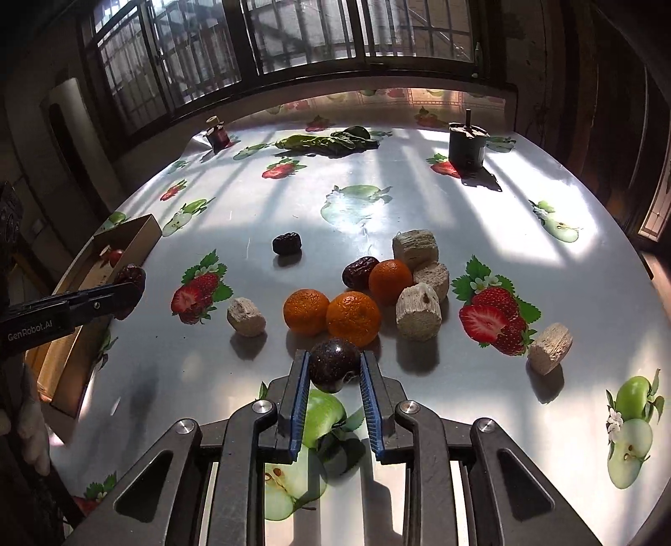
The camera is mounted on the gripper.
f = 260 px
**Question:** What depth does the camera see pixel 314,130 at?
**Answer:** 0.512 metres

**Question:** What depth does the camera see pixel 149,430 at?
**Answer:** 0.140 metres

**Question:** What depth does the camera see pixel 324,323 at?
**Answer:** 0.166 metres

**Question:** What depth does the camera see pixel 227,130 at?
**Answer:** 0.620 metres

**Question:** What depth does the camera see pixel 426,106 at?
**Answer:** 0.460 metres

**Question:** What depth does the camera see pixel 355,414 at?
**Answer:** 0.138 metres

